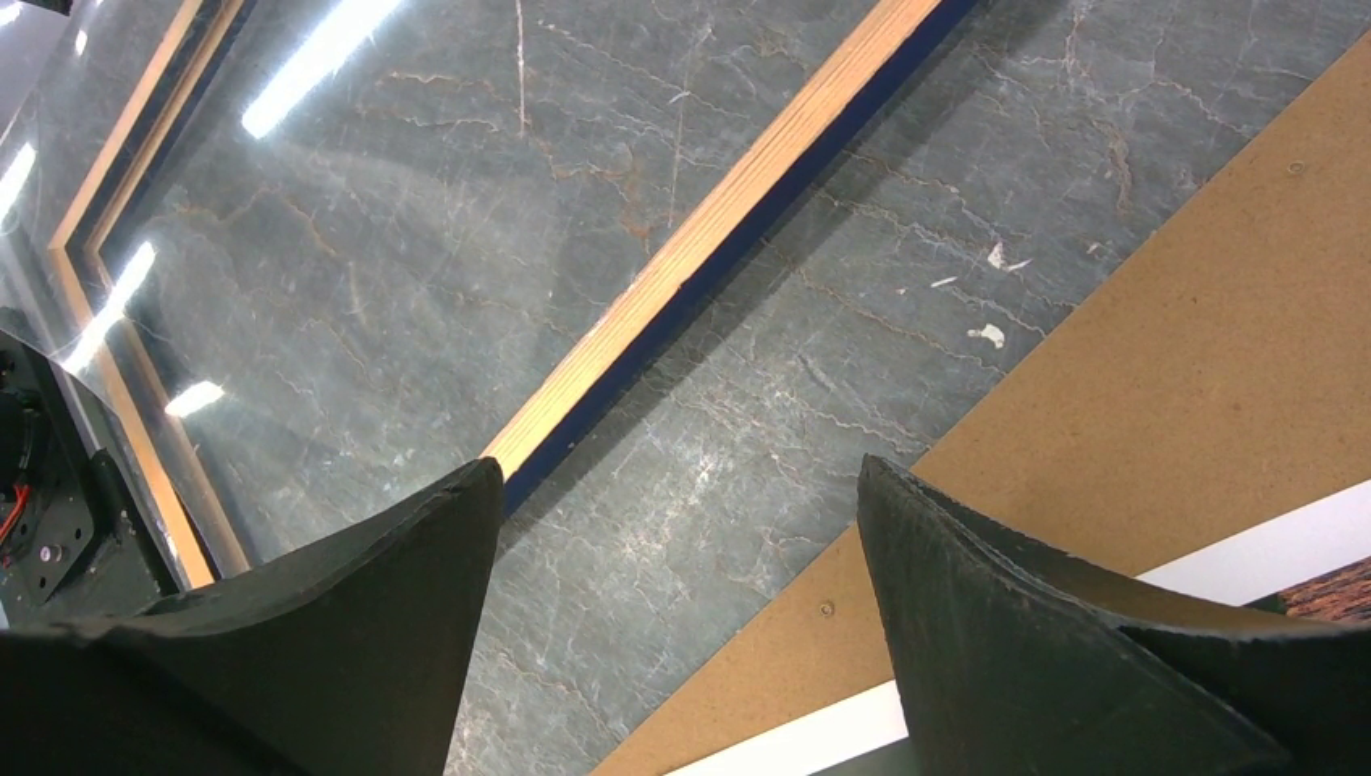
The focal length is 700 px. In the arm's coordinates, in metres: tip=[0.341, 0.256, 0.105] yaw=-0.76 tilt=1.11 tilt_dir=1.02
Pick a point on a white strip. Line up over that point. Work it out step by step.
White strip: pixel (1302, 545)
Going straight down, the gripper lands at: (788, 488)
Error right in the picture ≈ 0.135 m
Error up in the picture ≈ -0.018 m
Picture right, in the arm's axes = (cos(yaw), sin(yaw)) = (cos(-0.76), sin(-0.76)) = (0.725, -0.689)
Picture up, in the arm's axes = (-sin(yaw), cos(yaw)) = (0.689, 0.725)
Move = error right × picture right + error up × picture up = 0.135 × (0.725, -0.689) + (-0.018) × (0.689, 0.725) = (0.085, -0.106) m
Goal = tip + move = (0.341, 0.256) + (0.085, -0.106) = (0.426, 0.150) m
Length of the move = √(0.085² + (-0.106)²) = 0.136 m
Already lined up (within 0.02 m)? 0.136 ≥ 0.02, so no
